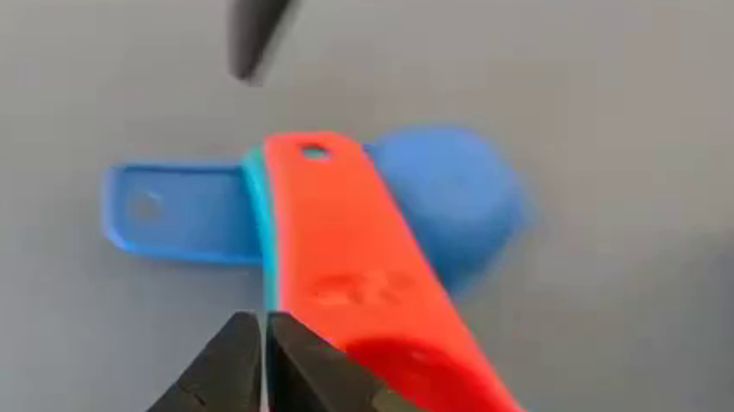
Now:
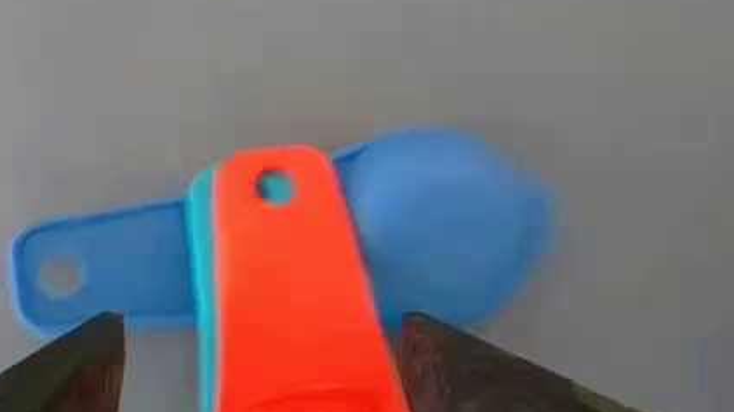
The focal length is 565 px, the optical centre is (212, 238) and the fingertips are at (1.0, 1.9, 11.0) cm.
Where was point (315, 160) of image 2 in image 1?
[348, 142]
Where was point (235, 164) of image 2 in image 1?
[283, 138]
